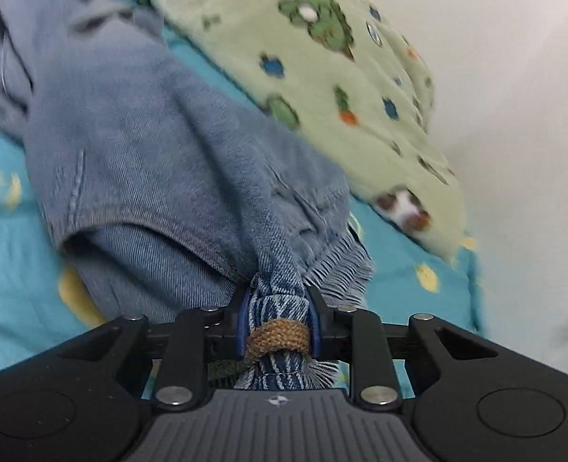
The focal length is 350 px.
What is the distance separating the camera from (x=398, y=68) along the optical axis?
81.9 cm

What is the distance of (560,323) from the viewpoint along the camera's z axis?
1.479 ft

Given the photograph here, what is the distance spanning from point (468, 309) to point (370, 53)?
578 mm

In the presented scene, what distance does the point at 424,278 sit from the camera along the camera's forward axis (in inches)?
20.18

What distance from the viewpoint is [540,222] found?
0.619 meters

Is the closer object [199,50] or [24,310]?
[24,310]

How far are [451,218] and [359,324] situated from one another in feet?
1.900

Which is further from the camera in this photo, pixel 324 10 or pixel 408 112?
pixel 408 112

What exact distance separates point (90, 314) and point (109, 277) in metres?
0.082

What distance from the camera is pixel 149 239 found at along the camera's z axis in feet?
0.465

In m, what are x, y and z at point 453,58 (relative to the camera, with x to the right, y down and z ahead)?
(0.605, -0.598, 1.016)

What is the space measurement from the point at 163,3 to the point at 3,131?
1.601 ft

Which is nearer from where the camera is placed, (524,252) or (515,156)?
(524,252)

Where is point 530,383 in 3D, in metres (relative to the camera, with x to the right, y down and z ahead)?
(0.050, 0.032, 0.053)

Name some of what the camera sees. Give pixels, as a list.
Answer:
- jeans (148, 138)

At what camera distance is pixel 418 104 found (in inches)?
37.89

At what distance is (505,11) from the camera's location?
0.857 metres

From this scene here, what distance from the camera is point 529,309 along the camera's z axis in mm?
537
